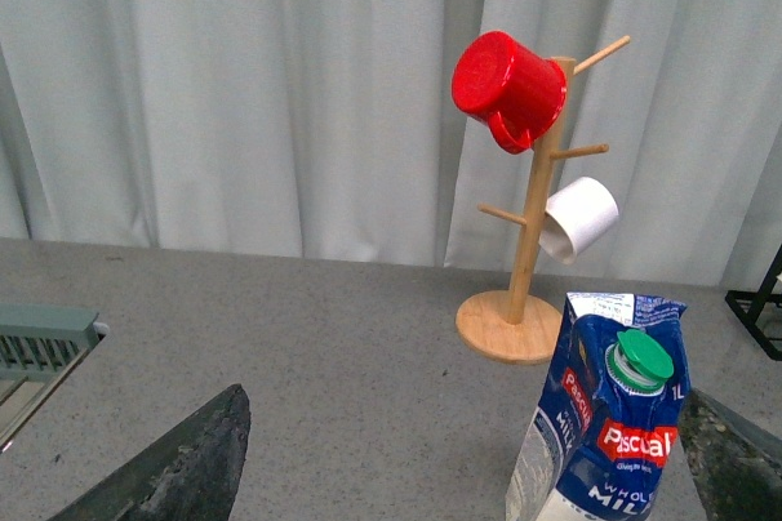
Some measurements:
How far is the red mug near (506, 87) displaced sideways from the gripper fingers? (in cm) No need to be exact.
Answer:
Around 6 centimeters right.
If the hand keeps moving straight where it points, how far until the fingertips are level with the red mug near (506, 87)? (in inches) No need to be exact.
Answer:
Approximately 14 inches.
